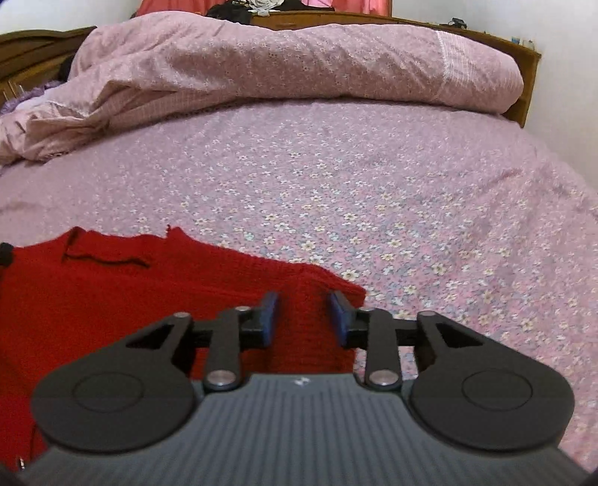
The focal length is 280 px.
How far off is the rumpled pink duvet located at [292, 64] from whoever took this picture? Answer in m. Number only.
0.469
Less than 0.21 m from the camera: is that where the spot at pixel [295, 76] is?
No
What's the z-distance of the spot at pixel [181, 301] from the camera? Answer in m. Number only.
0.154
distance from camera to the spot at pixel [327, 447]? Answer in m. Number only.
0.037
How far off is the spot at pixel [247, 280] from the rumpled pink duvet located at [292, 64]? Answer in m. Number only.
0.458
